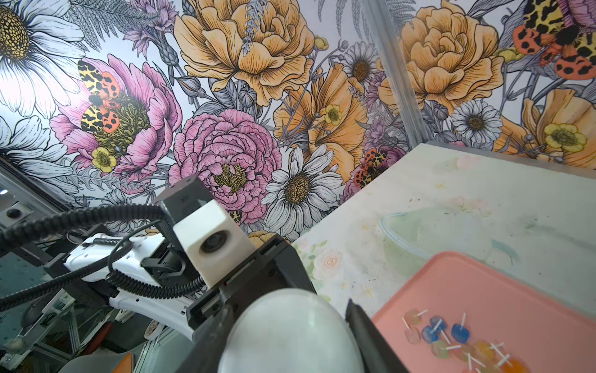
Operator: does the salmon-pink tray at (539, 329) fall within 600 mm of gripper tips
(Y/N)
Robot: Y.
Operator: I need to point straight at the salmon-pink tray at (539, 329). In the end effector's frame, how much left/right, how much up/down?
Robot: Right by 332 mm; down by 188 mm.
